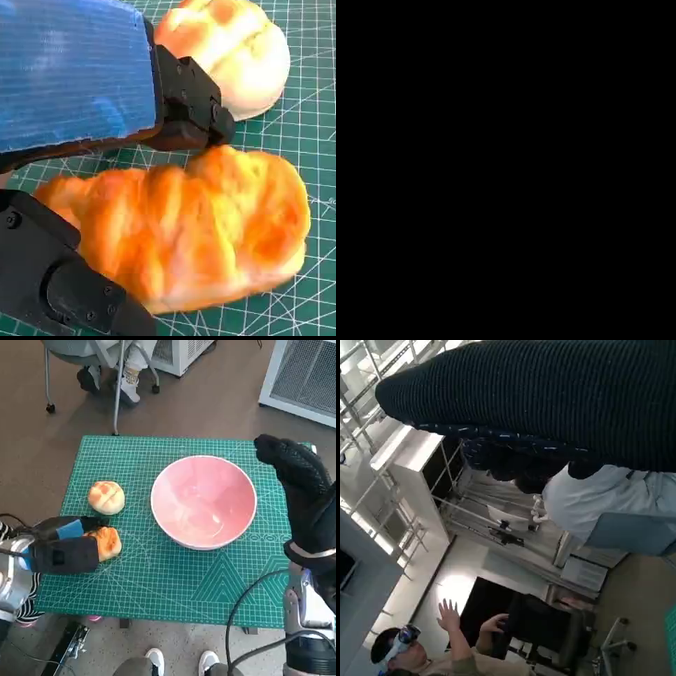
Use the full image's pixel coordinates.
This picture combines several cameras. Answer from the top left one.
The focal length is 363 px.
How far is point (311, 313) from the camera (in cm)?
14.3
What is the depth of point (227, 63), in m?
0.17
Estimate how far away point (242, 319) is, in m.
0.14
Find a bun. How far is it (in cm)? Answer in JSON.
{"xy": [232, 46], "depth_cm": 17.4}
